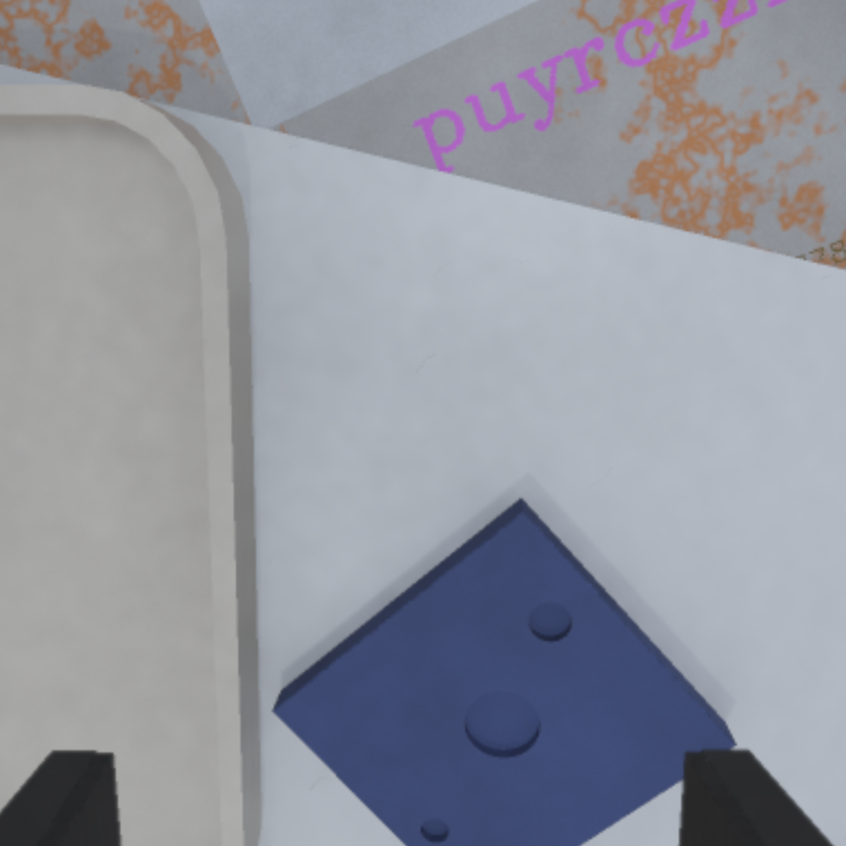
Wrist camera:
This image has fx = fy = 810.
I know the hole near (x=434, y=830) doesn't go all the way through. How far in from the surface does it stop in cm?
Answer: Around 0.4cm.
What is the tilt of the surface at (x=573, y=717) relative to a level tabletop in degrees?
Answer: Around 0°.
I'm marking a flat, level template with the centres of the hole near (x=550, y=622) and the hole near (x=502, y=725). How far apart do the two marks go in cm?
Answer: Around 3.9cm.
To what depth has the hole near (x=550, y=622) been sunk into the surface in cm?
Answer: Around 0.4cm.
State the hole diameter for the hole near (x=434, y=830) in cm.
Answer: Around 0.9cm.
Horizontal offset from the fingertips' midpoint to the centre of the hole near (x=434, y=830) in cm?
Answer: Around 13.5cm.
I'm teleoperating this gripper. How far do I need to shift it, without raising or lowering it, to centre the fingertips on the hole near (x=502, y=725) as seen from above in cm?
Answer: Around 9.5cm.
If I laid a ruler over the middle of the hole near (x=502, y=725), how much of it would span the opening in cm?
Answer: Around 2.4cm.
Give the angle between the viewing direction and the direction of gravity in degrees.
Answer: Around 14°.
